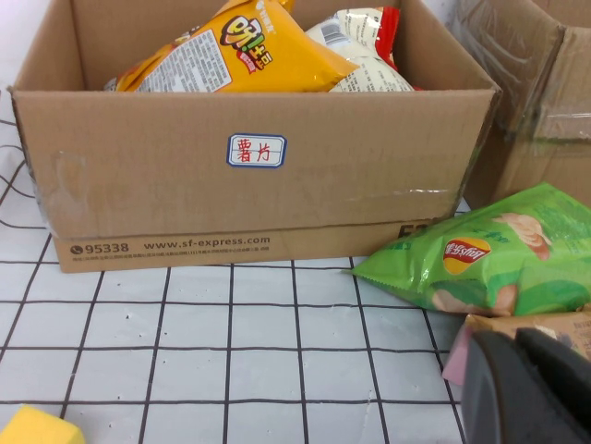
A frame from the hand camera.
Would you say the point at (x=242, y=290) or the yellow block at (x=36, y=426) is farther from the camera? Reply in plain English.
The more distant is the point at (x=242, y=290).
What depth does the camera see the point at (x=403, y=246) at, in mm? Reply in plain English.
420 millimeters.
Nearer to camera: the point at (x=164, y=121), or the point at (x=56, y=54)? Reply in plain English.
The nearer one is the point at (x=164, y=121).
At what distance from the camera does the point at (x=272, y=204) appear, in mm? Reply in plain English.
About 403 millimeters from the camera.
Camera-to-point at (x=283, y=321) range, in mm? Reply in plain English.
Maybe 399 millimeters.
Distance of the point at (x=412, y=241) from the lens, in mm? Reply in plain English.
Depth: 416 millimeters.
